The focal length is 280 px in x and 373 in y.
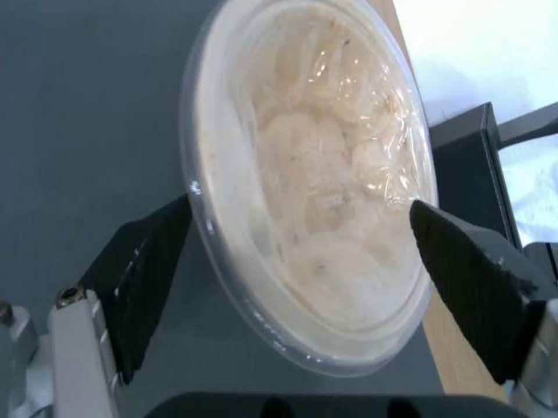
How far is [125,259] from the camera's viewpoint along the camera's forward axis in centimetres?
8.2

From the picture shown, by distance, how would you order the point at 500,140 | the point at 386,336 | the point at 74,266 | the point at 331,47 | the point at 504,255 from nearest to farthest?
the point at 504,255
the point at 74,266
the point at 386,336
the point at 331,47
the point at 500,140

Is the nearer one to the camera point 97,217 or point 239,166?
point 239,166

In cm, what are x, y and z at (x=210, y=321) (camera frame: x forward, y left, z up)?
(14.8, 3.5, -4.4)

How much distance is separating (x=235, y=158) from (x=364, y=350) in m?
0.08

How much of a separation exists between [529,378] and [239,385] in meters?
0.12

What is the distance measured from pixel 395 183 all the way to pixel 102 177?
0.19 meters

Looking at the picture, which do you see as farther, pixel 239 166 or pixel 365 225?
pixel 365 225

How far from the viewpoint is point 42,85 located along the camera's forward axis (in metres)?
0.11

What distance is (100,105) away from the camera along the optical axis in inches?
4.97

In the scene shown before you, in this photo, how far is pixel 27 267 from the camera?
0.10 m

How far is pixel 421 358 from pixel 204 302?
0.889ft

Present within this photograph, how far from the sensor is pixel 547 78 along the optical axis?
1.265 feet

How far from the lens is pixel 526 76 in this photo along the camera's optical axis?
0.40 meters

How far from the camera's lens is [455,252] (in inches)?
3.81

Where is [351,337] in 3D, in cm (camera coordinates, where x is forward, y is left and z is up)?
(11.8, -3.1, -4.0)

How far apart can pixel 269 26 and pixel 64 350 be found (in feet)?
0.35

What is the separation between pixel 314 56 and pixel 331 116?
3.8 cm

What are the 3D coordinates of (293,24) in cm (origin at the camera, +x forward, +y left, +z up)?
(13.4, -0.7, 6.6)

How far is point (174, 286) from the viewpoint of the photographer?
0.14m

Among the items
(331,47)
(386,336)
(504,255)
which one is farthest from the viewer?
(331,47)

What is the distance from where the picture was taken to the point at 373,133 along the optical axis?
207 mm

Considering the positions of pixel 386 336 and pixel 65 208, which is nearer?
pixel 65 208
